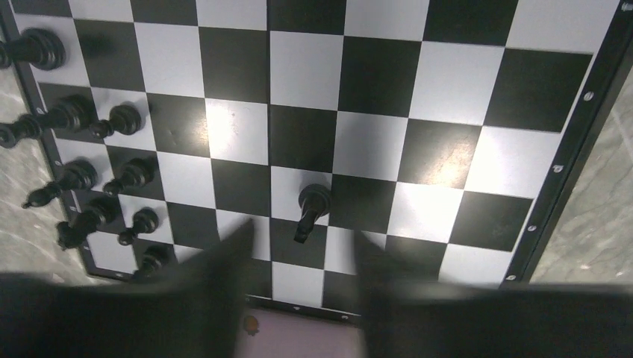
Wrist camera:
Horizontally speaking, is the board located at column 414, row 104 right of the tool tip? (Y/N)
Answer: Y
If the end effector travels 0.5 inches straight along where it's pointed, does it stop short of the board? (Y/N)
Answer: Y
